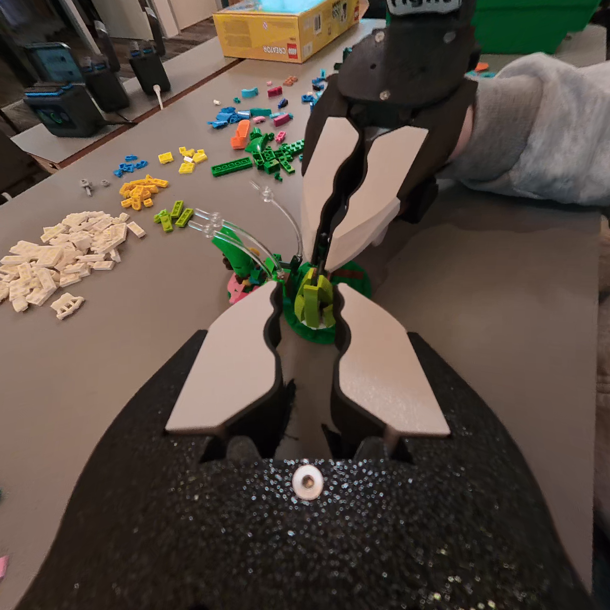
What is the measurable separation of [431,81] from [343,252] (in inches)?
4.05

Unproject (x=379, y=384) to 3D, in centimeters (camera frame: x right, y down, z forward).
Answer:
(2.2, 2.3, 7.4)

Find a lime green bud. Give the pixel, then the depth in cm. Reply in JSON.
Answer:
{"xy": [313, 302], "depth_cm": 14.4}

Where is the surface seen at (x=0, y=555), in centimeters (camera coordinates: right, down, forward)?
(-15.8, 13.0, 13.3)

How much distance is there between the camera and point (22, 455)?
15.8 centimetres

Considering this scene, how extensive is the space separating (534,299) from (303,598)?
22.6 cm

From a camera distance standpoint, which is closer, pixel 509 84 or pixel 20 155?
pixel 509 84

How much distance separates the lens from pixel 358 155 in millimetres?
159

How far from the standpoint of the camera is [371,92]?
15.2 centimetres

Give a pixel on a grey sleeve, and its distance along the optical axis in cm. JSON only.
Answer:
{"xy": [534, 132], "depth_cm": 18.0}

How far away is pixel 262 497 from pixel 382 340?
6.0 cm

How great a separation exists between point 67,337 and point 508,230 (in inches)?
14.71

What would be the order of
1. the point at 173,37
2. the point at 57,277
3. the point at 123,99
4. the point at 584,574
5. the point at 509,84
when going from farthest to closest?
the point at 173,37 > the point at 123,99 > the point at 57,277 > the point at 509,84 > the point at 584,574

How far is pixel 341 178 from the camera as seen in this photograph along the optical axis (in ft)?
0.53

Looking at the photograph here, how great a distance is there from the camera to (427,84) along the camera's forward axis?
14.1 cm

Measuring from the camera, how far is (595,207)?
22.1 centimetres

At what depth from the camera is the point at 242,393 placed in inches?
2.78

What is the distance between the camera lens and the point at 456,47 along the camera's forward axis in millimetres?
139

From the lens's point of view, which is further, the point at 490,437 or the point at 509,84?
the point at 509,84
